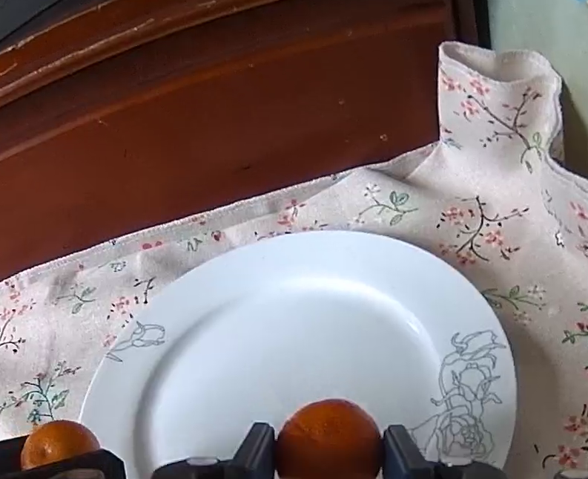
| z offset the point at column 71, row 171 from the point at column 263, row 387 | 7.9 cm. |
